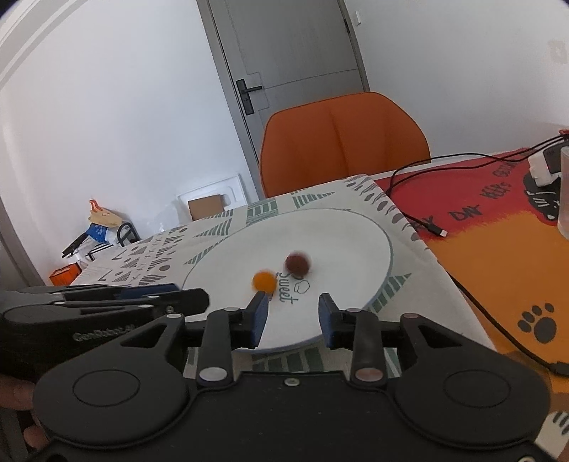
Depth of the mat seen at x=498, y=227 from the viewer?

9.8 inches

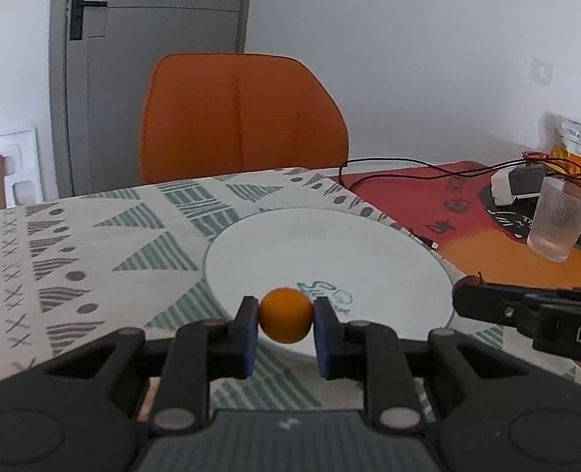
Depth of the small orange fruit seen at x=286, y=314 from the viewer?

5.3 inches

